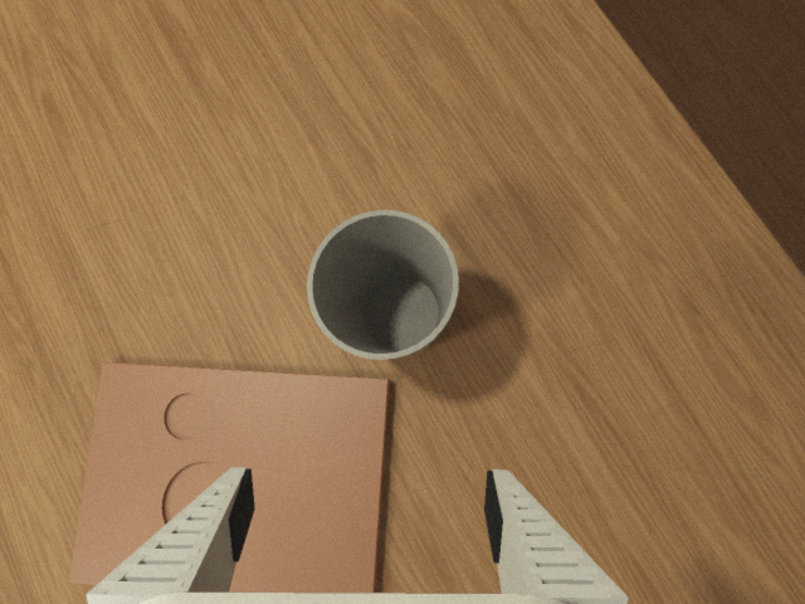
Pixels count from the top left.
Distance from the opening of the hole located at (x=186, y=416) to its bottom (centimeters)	0.3 centimetres
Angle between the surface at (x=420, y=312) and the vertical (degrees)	90°
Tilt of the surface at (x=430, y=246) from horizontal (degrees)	82°
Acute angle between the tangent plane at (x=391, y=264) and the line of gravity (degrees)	7°
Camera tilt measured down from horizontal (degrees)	77°
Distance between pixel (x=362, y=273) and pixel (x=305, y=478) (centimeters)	13.6 centimetres
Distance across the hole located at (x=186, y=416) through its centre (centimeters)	3.1 centimetres
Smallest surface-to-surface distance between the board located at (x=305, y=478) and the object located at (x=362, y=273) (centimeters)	1.5 centimetres
